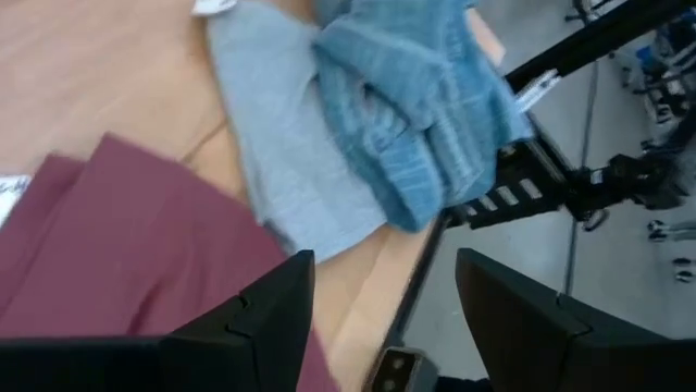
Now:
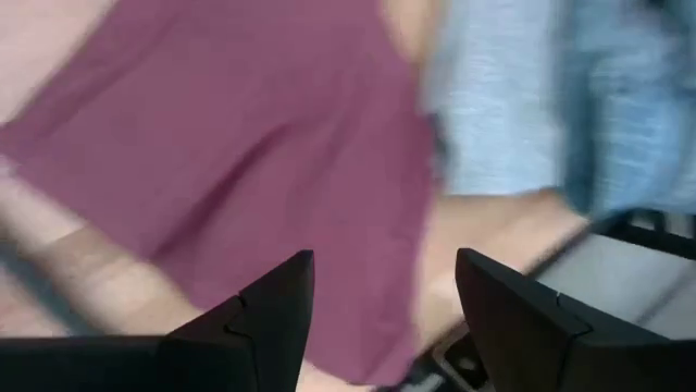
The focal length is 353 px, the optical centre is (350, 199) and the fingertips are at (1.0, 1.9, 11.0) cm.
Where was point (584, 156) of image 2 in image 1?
[391, 194]
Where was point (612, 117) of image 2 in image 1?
[388, 165]
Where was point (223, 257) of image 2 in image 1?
out of view
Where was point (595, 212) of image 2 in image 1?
[420, 226]
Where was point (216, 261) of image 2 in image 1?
out of view
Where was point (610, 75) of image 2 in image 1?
[372, 142]
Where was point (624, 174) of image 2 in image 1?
[418, 194]
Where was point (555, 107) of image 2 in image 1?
[355, 173]
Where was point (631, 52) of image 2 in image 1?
[376, 124]
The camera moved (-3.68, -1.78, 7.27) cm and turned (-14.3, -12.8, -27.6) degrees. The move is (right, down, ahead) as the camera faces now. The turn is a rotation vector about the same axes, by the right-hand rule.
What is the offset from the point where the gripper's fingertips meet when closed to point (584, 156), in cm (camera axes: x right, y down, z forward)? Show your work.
Match in image 1: (391, 194)
Lens distortion: small
Without the rotation = (391, 194) rotated by (14.3, 12.8, 27.6) degrees = (493, 146)
Disparity in x = 493 - 584 = -91 px
Pixels from centre = 493 - 350 = 143 px
Depth = (focal length × move right - pixels from centre × move ahead) / disparity = (353 × (-3.68) - 143 × 7.27) / (-91) = (-1299.04 - 1039.61) / (-91) = -2338.65 / (-91) = 25.7 cm
Right of the camera ≈ 17.2 cm
Down from the camera ≈ -3.2 cm
Offset = (right, down, depth) - fingertips = (17.2, -3.2, 25.7) - (1.0, 1.9, 11.0) = (16.2, -5.1, 14.7) cm
Would the fingertips close on that exact spot? no
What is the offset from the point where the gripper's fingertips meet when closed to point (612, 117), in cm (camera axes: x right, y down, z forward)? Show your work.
Match in image 1: (388, 165)
Lens distortion: small
Without the rotation = (388, 165) rotated by (14.3, 12.8, 27.6) degrees = (508, 115)
Disparity in x = 508 - 612 = -104 px
Pixels from centre = 508 - 350 = 158 px
Depth = (focal length × move right - pixels from centre × move ahead) / disparity = (353 × (-3.68) - 158 × 7.27) / (-104) = (-1299.04 - 1148.66) / (-104) = -2447.7 / (-104) = 23.5 cm
Right of the camera ≈ 17.7 cm
Down from the camera ≈ -5.6 cm
Offset = (right, down, depth) - fingertips = (17.7, -5.6, 23.5) - (1.0, 1.9, 11.0) = (16.7, -7.5, 12.5) cm
Would the fingertips close on that exact spot? no
